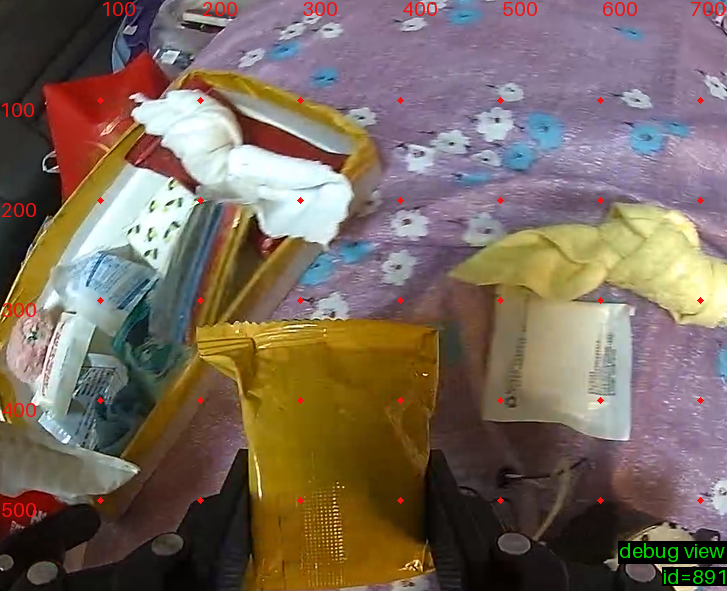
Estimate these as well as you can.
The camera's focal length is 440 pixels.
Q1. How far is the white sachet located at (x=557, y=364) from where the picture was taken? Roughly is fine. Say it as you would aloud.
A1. twenty centimetres

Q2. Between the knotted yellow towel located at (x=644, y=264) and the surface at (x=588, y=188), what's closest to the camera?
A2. the knotted yellow towel located at (x=644, y=264)

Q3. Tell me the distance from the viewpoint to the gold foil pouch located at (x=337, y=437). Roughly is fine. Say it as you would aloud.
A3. ten centimetres

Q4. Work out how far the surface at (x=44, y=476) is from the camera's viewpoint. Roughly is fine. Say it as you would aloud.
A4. eleven centimetres

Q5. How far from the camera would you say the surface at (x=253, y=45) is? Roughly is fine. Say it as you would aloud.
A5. thirty-three centimetres

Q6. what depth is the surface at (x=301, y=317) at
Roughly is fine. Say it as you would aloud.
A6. twenty-five centimetres

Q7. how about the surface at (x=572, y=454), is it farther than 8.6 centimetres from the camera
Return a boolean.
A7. true

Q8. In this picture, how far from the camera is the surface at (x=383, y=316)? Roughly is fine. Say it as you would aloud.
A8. twenty-four centimetres

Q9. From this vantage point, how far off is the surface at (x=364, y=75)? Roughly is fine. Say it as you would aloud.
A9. thirty centimetres

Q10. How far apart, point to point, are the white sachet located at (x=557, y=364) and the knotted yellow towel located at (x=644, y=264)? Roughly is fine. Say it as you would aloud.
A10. seven centimetres

